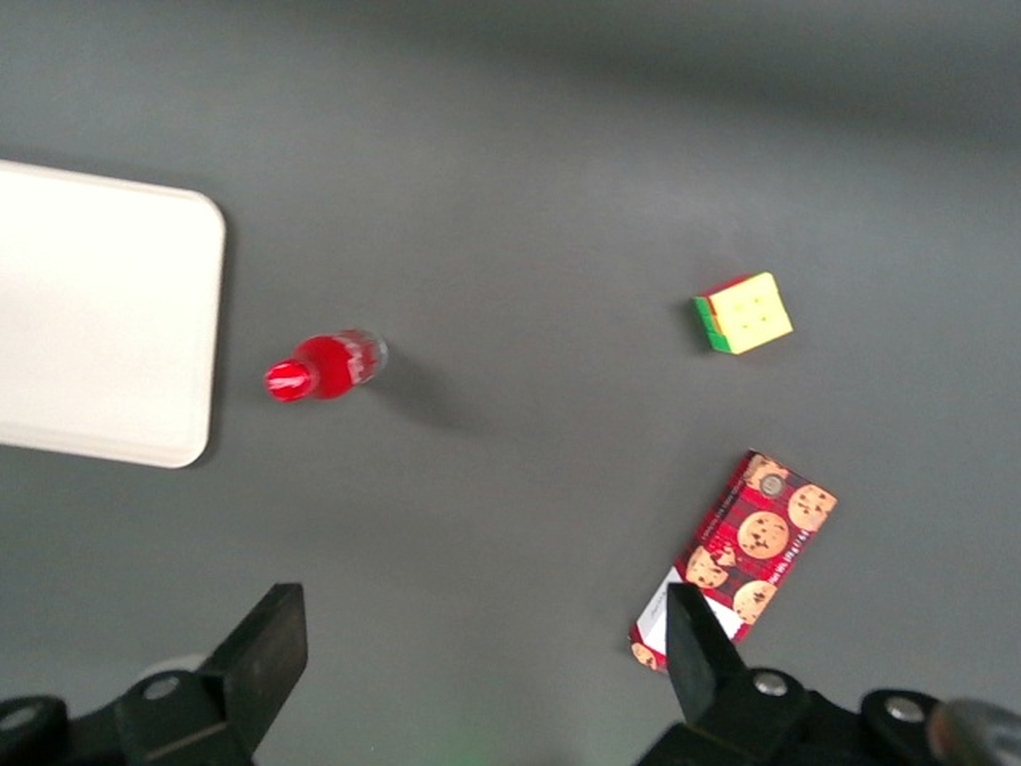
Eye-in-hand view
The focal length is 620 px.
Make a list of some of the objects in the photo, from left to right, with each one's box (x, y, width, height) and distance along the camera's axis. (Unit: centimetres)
- white plastic tray: [0, 161, 225, 307], 58.8 cm
- red bottle: [265, 329, 123, 73], 45.4 cm
- red cookie box: [630, 450, 208, 220], 58.9 cm
- yellow puzzle cube: [694, 273, 99, 81], 54.2 cm

